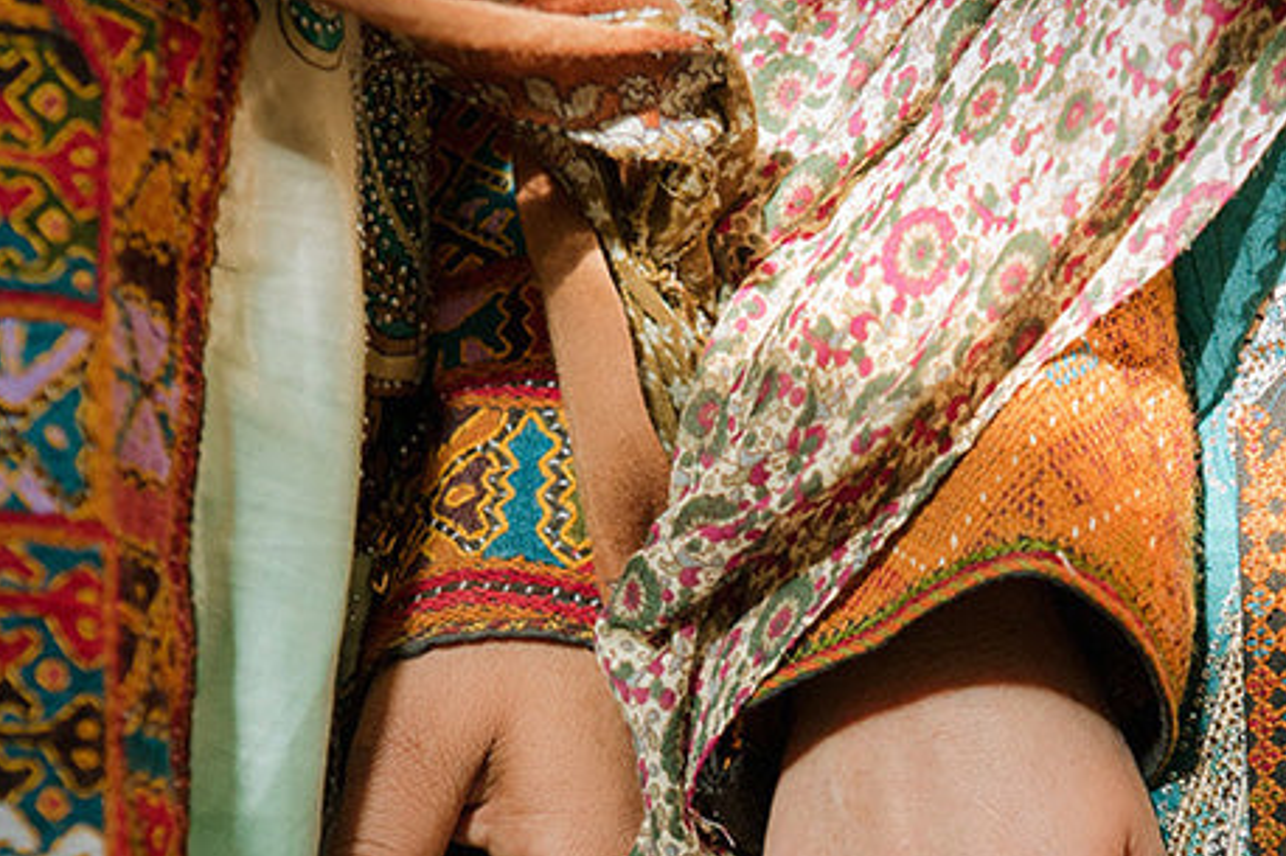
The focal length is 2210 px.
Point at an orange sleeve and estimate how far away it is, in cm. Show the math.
Position in the image: (1062, 523)
Endpoints: (776, 691), (1180, 366)
Size in pixels = √((1180 − 776)² + (691 − 366)²) = 518 px
Actual size ≈ 11.3 cm
Distance from the camera = focal length × actual size / size in pixels = 2210 × 11.3 / 518 = 48.2 cm
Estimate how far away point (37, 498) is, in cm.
45.3
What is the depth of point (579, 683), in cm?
56.1
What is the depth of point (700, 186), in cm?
52.4
